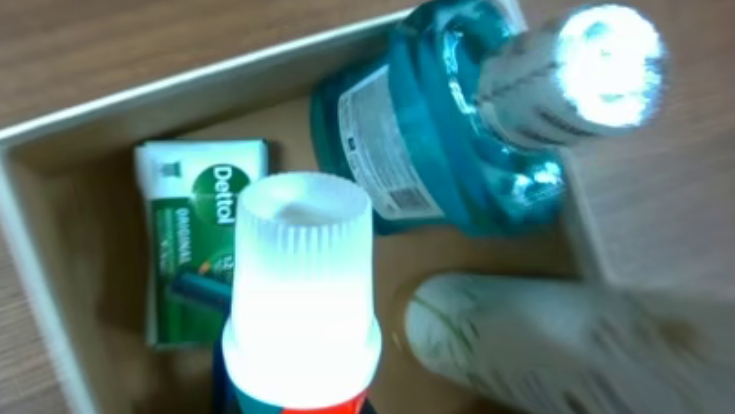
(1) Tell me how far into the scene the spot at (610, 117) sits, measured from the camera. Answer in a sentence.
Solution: Measured from the camera, the spot at (610, 117) is 14.2 cm away.
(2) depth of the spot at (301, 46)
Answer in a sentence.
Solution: The distance between the lens and the spot at (301, 46) is 19.7 cm.
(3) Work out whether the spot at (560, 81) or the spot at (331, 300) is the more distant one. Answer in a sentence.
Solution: When the spot at (560, 81) and the spot at (331, 300) are compared by camera distance, the farther is the spot at (560, 81).
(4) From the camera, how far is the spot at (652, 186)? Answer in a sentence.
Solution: The range from the camera to the spot at (652, 186) is 37.3 cm.
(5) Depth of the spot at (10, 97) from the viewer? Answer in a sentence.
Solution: Seen from the camera, the spot at (10, 97) lies at a depth of 25.2 cm.
